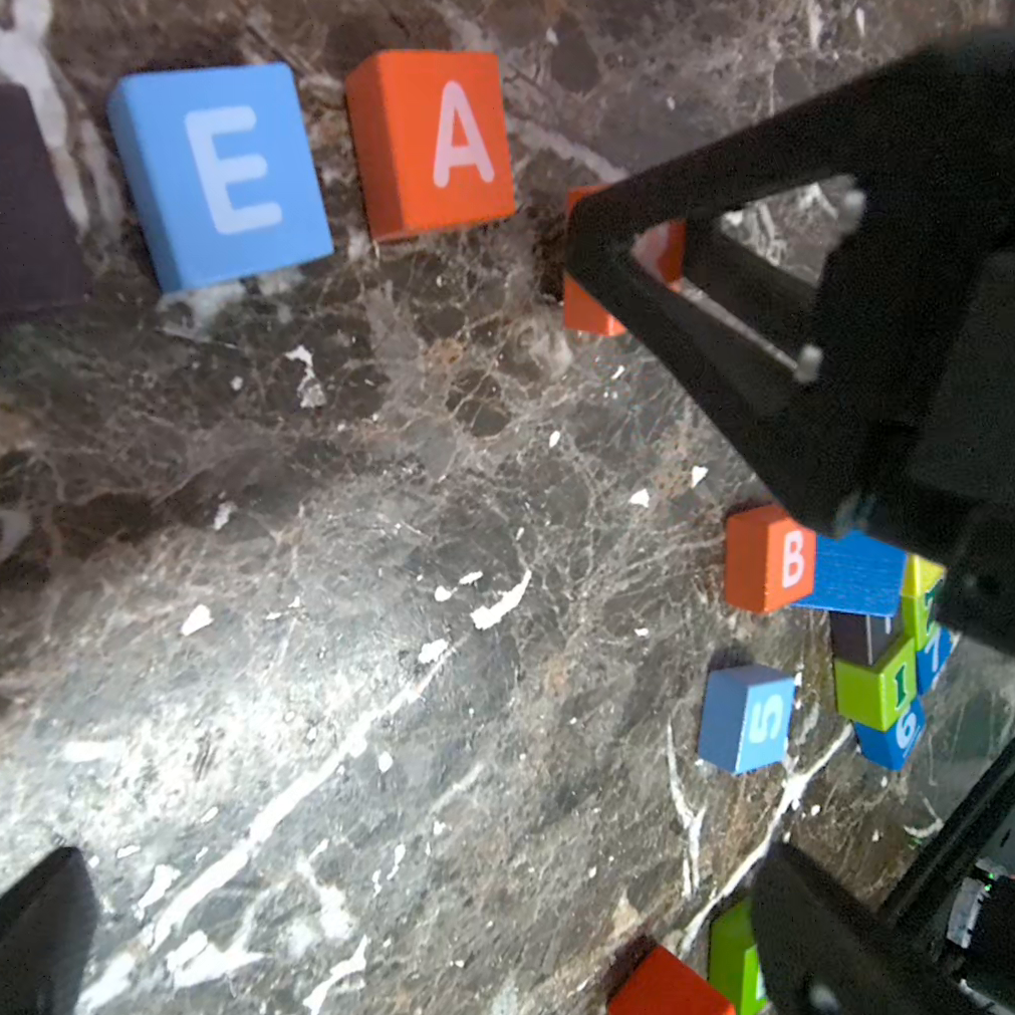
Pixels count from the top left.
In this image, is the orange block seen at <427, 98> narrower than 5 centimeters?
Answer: yes
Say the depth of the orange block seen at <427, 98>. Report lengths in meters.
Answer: approximately 0.132 meters
